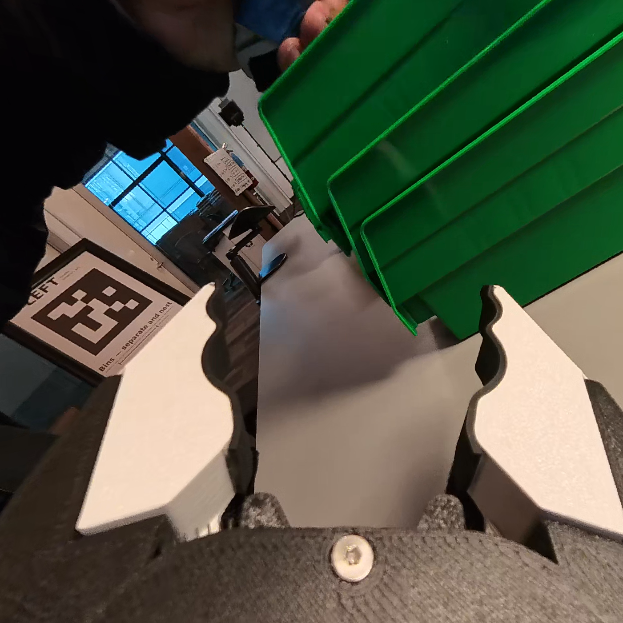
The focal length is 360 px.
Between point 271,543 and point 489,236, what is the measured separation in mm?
166

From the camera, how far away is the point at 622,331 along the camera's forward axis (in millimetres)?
145

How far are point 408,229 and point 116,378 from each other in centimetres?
13.3

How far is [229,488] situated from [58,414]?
2678 mm

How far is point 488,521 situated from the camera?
0.067m

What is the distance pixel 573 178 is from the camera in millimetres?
149

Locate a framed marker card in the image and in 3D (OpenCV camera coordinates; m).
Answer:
(89, 315), at (-0.434, 0.008, 0.790)

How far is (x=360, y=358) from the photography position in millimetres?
278

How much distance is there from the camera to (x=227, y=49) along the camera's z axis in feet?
0.656

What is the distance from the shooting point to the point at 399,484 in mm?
176

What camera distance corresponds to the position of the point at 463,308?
19.7cm

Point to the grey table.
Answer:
[620,393]

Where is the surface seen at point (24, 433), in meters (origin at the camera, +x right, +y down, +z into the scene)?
(-0.203, 0.089, 0.291)

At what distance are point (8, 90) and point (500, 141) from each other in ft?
0.923

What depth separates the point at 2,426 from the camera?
291mm

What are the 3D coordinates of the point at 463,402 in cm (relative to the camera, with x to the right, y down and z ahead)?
(8.4, 4.9, 18.2)

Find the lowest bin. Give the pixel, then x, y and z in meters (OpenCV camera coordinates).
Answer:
[597, 236], at (0.149, -0.038, 0.167)
